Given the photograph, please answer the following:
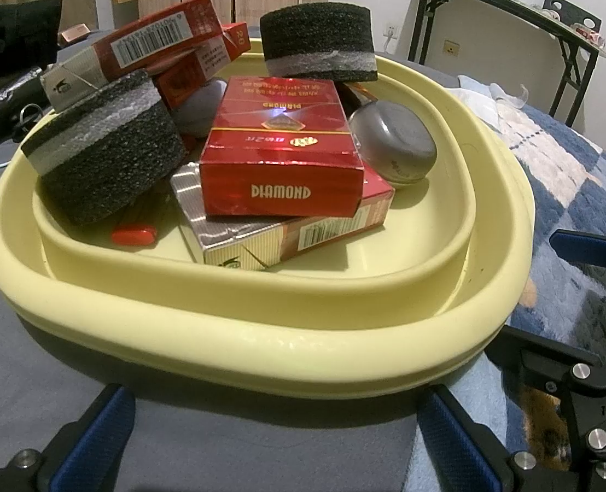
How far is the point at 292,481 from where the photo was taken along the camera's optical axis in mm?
82

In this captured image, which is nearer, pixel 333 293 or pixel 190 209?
pixel 333 293

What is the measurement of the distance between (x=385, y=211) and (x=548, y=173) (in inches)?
6.78

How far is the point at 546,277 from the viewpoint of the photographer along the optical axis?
0.14m

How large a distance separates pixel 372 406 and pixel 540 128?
12.82 inches

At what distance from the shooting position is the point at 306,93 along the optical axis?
0.15 m

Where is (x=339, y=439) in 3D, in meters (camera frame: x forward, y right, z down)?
(0.093, 0.013, 0.060)

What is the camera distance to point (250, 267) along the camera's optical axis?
0.13m

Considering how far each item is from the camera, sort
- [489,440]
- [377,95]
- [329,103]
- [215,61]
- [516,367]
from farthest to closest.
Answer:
[377,95] → [215,61] → [329,103] → [516,367] → [489,440]

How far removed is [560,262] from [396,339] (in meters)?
0.15

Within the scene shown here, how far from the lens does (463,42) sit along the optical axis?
58.37 inches

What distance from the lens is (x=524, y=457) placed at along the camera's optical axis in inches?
2.36

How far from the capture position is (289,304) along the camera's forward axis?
98 mm

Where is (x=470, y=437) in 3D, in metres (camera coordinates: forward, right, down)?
(0.073, 0.047, 0.049)

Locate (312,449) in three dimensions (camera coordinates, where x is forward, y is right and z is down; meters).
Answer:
(0.090, 0.004, 0.062)

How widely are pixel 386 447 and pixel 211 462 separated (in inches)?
2.21

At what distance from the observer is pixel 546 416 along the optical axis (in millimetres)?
98

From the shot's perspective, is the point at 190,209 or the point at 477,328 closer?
the point at 477,328

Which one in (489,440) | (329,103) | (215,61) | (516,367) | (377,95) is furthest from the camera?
(377,95)

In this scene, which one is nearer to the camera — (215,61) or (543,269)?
(543,269)

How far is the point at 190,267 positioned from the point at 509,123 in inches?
12.10

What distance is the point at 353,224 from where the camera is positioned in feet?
0.47

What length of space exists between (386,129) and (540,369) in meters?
0.12
